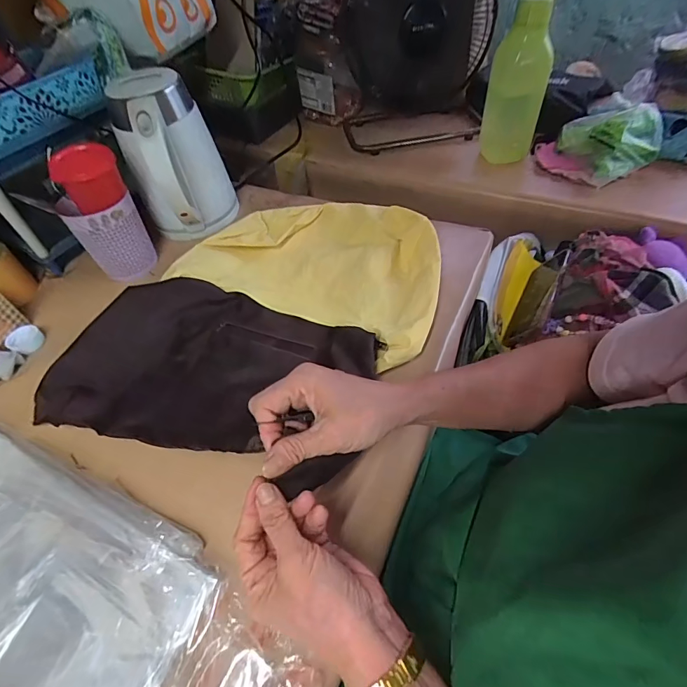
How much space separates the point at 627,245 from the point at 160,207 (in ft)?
2.302

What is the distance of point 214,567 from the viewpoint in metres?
0.362

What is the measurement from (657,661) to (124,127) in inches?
28.41

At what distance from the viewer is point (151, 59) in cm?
66.5

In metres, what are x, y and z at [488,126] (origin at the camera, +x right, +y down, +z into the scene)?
(0.281, -0.419, 0.785)

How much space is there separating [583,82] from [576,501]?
0.987m

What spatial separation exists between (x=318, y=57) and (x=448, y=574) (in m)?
0.949

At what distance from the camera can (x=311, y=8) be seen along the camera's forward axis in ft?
2.540

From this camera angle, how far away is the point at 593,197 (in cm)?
71.0

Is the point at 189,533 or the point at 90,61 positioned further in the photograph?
the point at 90,61

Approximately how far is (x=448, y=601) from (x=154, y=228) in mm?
670

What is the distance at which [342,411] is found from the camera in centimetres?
29.0

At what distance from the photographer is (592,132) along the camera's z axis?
0.707 meters

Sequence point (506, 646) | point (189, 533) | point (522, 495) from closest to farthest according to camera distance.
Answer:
point (506, 646) < point (522, 495) < point (189, 533)

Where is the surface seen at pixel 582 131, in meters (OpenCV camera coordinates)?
(0.434, -0.384, 0.738)

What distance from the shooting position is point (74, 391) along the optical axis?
476 mm

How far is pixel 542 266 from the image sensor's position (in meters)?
0.696

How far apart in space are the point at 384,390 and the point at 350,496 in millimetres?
151

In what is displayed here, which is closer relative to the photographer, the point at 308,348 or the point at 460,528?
the point at 460,528

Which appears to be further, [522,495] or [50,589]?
[50,589]

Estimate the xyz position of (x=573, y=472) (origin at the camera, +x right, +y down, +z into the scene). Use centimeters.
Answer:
(14.9, 8.4, 26.4)

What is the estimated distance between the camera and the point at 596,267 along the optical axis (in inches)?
22.17

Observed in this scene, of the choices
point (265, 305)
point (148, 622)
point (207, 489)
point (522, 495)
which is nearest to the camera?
point (522, 495)
